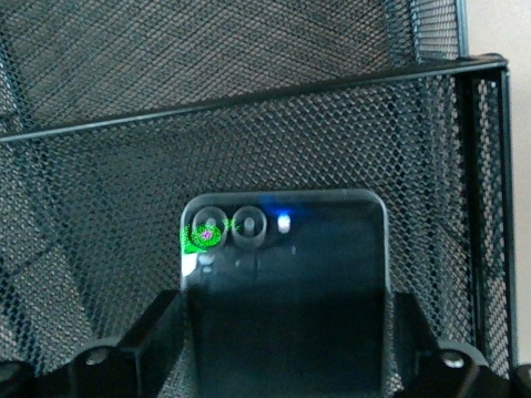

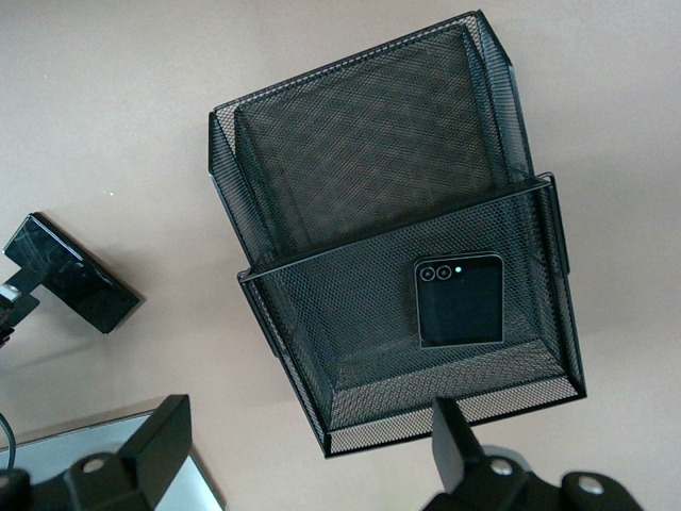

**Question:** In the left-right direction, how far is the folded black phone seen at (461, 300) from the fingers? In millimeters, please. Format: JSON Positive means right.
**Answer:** {"right_mm": 110}

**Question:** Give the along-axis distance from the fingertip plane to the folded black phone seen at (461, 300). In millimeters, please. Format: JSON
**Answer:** {"answer_mm": 177}

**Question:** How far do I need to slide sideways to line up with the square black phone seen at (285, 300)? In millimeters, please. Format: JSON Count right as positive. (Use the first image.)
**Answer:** {"right_mm": -1}

